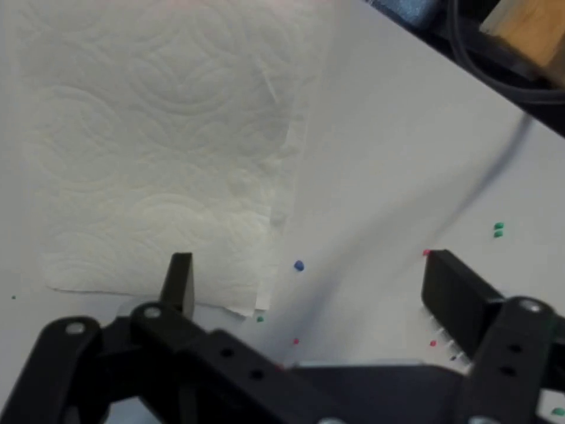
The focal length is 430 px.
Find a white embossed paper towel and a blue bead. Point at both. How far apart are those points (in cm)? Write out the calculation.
White embossed paper towel: at (168, 148), depth ≈ 23.0 cm
Blue bead: at (299, 266), depth ≈ 26.3 cm
Difference across the image ≈ 10.1 cm
Depth difference = 26.3 - 23.0 = 3.3 cm
Straight-line distance = √(difference across the image² + depth difference²) = √(10.1² + 3.3²) = 10.6 cm
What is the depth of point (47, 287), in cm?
28.4
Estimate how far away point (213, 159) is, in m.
0.232
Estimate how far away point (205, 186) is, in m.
0.240
